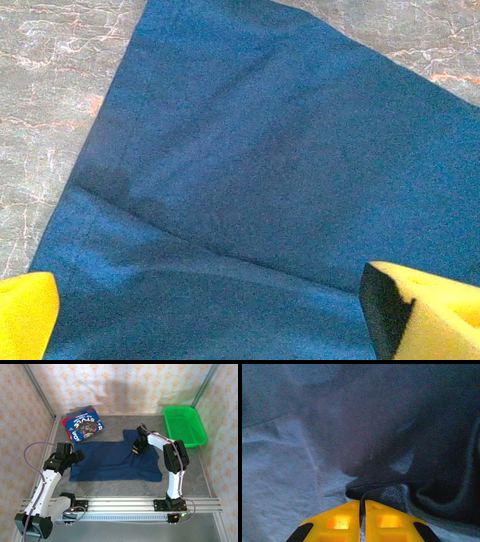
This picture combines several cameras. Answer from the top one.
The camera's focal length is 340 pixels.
Distance from the jaw tips to the navy cloth seen at (276, 165) along the approach axis?
Around 7.1 inches forward.
Gripper aimed at the navy cloth seen at (276, 165), within 1 inch? Yes or no?
No
